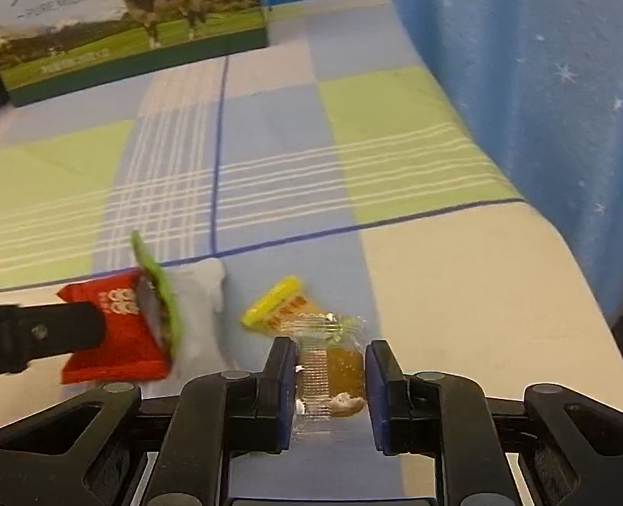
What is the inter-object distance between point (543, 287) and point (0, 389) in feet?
0.869

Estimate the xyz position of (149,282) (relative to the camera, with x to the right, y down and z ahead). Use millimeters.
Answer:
(-72, 14, 232)

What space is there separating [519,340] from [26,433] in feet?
0.621

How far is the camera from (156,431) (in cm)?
8.7

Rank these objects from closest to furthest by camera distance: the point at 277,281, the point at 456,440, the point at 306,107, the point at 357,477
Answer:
the point at 456,440 < the point at 357,477 < the point at 277,281 < the point at 306,107

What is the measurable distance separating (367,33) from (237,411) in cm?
43.1

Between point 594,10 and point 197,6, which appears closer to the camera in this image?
point 197,6

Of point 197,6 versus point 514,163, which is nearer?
point 197,6

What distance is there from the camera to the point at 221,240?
0.923 feet

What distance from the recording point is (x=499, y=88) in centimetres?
64.9

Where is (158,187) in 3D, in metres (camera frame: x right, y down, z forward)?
(-0.096, -0.041, 0.325)

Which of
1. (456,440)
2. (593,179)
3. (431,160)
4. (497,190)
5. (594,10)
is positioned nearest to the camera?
(456,440)

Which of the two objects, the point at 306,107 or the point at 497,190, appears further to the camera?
the point at 306,107

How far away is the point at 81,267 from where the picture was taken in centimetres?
28.3

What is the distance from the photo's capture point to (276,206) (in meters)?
0.294

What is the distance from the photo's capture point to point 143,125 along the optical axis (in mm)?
389

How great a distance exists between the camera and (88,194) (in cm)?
33.3

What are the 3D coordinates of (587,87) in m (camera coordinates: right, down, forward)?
(0.354, -0.210, 0.596)

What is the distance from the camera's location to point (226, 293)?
25.5 cm

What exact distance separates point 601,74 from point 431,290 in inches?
20.49

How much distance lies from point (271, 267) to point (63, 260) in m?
0.129

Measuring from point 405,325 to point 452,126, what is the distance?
0.155 meters

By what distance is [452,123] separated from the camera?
0.327 metres
